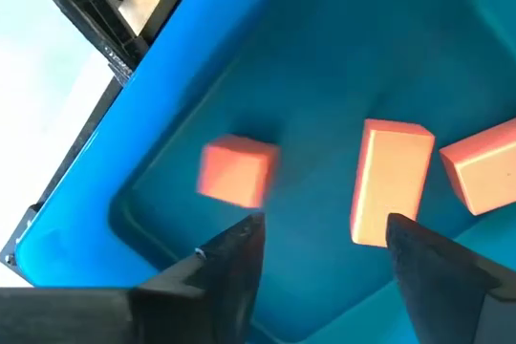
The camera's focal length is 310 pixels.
which way from the cube @ 237,172 is the gripper in the image, left or right?
(A) right
(B) left
-> A
Looking at this image, if the gripper moves 7.9 cm forward, will the fingertips travel beyond the cube @ 237,172?
(A) No
(B) Yes
-> B
